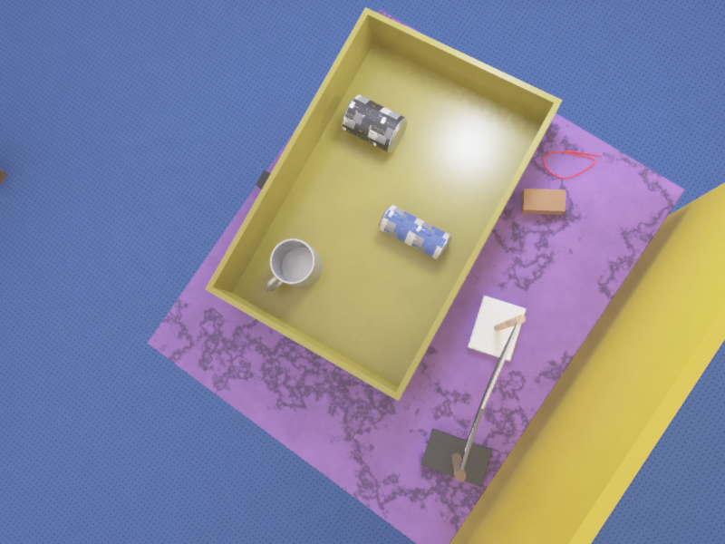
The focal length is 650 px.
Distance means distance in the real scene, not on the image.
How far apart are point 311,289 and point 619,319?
1.929 ft

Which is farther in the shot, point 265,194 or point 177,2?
point 177,2

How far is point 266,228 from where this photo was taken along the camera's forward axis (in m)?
1.279

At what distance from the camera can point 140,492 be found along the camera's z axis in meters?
2.196

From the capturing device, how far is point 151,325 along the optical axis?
2.262 metres

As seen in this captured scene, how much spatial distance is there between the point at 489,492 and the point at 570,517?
1.765 ft

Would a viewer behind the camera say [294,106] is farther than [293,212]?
Yes

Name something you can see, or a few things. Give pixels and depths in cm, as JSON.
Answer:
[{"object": "can", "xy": [414, 232], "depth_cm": 120.5}, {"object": "block", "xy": [543, 201], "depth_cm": 120.8}, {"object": "mug", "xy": [294, 265], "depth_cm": 127.4}]

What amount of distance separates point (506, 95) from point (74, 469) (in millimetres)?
1911

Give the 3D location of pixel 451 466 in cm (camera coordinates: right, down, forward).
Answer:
(16.4, 35.7, 118.6)

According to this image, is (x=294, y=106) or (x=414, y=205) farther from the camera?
(x=294, y=106)

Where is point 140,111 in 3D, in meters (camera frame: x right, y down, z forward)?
(-0.815, -0.586, 2.366)

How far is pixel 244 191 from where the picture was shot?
2.284m

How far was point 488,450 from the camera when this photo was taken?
118.3 centimetres

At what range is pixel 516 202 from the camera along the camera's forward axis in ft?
4.090

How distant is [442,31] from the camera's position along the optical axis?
227.4 centimetres

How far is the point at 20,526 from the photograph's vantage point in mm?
2228

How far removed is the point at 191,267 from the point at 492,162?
1.340 m
